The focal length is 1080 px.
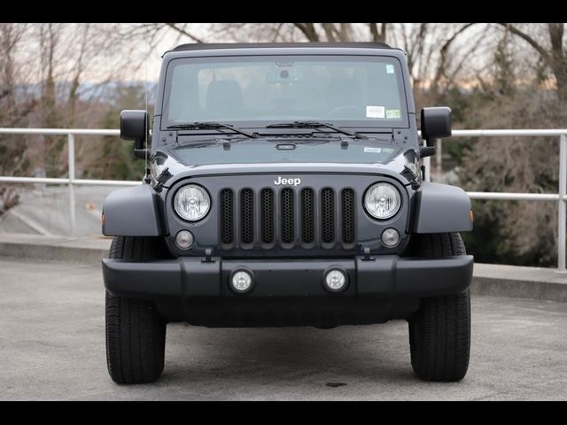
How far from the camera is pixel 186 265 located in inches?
220

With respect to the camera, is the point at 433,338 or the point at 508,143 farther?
the point at 508,143

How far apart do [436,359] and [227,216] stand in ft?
4.58

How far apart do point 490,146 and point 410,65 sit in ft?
13.6

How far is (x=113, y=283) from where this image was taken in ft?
18.5

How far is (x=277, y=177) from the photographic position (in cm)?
565

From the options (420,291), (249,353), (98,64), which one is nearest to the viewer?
(420,291)

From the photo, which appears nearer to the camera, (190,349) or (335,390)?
(335,390)

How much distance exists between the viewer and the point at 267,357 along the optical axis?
6.81 m

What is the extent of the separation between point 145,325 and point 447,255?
1678mm

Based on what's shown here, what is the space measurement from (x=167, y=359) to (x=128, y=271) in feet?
4.32

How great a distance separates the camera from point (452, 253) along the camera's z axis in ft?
19.2

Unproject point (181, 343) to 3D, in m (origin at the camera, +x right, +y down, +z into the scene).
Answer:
(-0.69, 0.88, 7.31)

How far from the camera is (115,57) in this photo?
92.1ft

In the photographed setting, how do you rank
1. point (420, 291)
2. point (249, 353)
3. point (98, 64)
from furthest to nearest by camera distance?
point (98, 64) > point (249, 353) > point (420, 291)

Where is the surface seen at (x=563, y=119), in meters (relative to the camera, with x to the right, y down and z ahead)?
(6.55, -2.17, 25.34)

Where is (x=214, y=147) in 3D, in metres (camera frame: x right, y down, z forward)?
(-0.40, -0.38, 6.30)

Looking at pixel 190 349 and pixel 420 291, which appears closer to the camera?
pixel 420 291

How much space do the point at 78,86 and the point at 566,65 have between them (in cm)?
1134

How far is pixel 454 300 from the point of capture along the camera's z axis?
5.87 metres

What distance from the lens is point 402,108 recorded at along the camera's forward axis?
6902 mm

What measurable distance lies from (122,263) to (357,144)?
1585mm

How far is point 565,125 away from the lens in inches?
984
